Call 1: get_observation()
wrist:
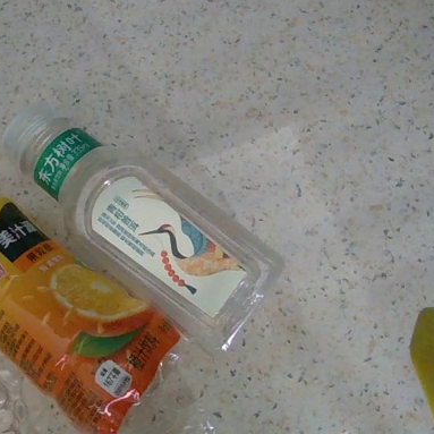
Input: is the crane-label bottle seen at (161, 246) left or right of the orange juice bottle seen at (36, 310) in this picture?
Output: right
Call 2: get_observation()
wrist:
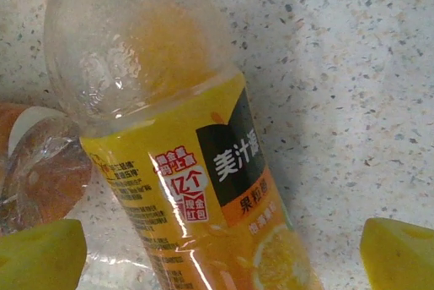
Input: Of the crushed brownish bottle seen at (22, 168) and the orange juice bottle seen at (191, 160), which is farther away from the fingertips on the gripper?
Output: crushed brownish bottle
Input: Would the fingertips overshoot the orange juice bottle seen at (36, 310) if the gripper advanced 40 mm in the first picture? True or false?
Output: false
